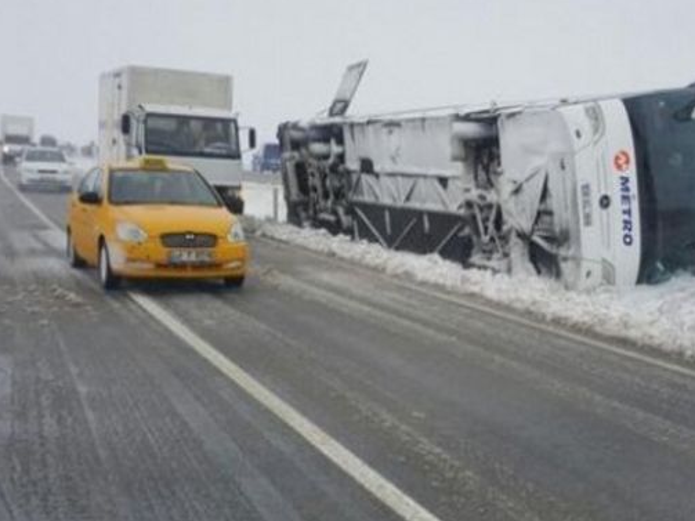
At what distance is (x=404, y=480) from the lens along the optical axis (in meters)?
5.15

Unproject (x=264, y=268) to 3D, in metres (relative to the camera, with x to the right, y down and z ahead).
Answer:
(-1.26, 0.12, 14.66)

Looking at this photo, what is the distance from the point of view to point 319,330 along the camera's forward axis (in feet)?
31.3

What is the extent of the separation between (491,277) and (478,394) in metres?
6.09

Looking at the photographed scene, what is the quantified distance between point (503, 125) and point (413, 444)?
27.6 feet

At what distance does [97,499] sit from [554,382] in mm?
3889

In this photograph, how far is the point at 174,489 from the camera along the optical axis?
5.00m

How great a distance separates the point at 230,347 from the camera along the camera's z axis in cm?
858

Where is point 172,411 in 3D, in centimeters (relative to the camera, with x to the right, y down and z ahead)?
(-117, 100, 646)

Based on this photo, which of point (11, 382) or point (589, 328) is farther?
point (589, 328)

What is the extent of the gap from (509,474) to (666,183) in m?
7.85

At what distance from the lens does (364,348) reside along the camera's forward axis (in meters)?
8.67

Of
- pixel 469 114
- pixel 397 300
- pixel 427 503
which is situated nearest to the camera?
pixel 427 503

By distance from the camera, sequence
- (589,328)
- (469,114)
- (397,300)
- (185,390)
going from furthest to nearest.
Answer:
(469,114) > (397,300) > (589,328) > (185,390)

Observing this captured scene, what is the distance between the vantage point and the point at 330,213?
19746mm

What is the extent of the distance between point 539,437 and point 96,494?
2685 mm

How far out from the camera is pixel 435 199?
15561 mm

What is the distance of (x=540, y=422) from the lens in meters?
6.32

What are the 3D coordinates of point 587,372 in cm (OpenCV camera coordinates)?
(198, 92, 783)

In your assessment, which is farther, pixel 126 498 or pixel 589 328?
pixel 589 328

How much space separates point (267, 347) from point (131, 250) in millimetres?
3701

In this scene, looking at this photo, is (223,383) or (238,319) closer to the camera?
(223,383)

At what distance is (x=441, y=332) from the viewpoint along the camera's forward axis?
9599 mm
